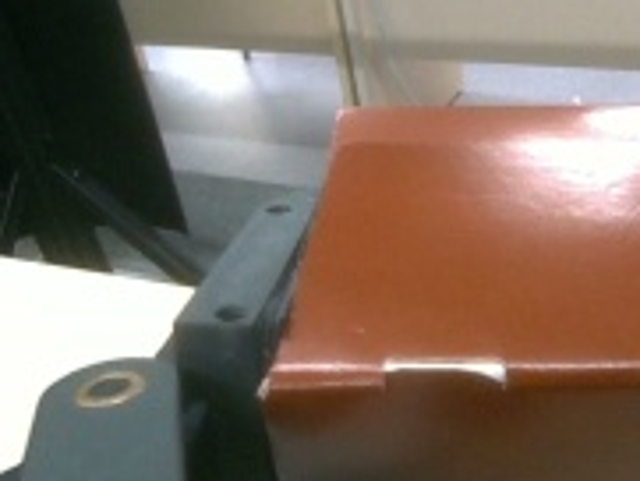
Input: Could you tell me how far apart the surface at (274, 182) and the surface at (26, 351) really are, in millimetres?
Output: Around 1408 mm
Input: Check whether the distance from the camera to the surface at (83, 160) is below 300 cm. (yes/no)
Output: Yes
